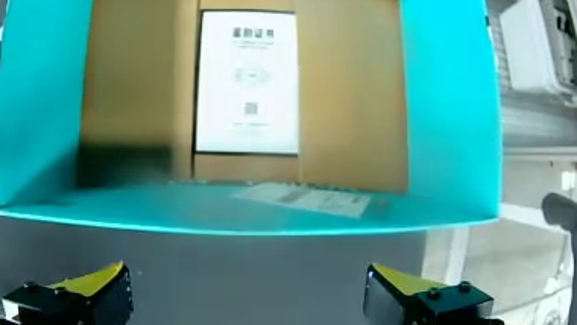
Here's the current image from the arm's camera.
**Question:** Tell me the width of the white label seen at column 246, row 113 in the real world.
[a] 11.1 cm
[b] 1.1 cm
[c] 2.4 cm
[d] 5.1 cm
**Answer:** [a]

